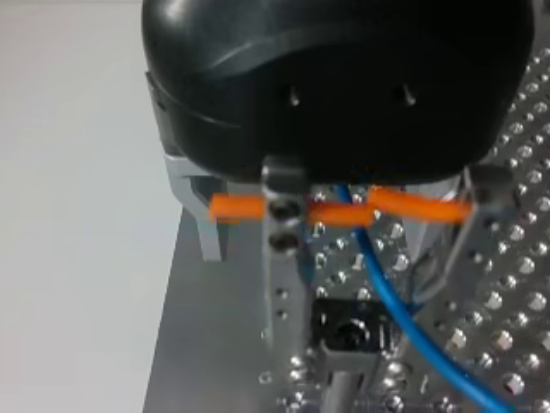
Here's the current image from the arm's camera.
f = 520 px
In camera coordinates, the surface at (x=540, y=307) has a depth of 239 mm.
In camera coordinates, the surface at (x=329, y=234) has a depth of 267 mm.
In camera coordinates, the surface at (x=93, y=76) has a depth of 375 mm.
